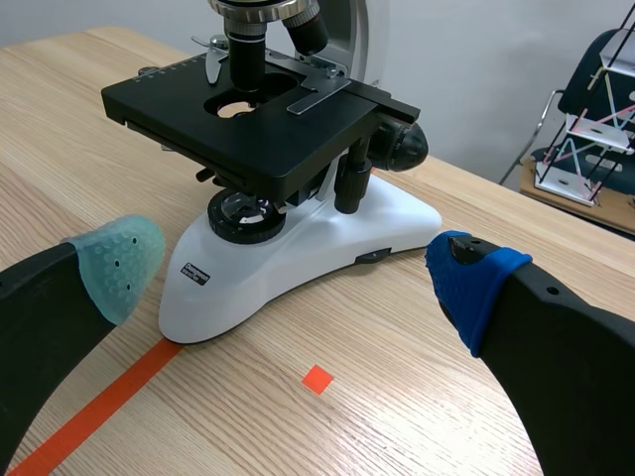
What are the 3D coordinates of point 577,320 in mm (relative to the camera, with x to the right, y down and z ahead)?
(47, 16, 71)

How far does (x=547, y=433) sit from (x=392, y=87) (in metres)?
1.347

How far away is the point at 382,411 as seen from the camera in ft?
0.980

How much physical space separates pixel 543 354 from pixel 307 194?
0.276 m

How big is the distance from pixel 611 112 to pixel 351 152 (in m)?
1.120

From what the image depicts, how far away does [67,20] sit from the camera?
125.1 centimetres

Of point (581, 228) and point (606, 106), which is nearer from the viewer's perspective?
point (581, 228)

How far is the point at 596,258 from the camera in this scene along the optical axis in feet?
1.538

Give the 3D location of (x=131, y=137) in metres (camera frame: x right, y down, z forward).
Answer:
(-0.256, -0.132, 0.513)

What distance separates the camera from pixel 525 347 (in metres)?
0.085

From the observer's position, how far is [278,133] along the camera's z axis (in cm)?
21.7

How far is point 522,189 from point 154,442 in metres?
1.109

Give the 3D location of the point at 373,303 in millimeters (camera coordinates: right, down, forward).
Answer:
(47, 65, 371)

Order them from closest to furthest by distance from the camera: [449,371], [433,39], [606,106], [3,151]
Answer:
[449,371] < [3,151] < [606,106] < [433,39]

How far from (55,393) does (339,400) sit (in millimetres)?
209

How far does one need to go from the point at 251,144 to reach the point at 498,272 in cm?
15.2

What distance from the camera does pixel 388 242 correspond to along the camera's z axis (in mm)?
387

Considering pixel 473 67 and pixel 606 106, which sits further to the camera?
pixel 473 67

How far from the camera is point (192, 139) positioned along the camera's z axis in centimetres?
20.7

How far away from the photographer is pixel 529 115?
1.413 m

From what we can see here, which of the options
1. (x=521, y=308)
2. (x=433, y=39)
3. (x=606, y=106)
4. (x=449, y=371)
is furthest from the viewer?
(x=433, y=39)

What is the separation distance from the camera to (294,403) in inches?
11.59

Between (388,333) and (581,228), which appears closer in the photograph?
(388,333)
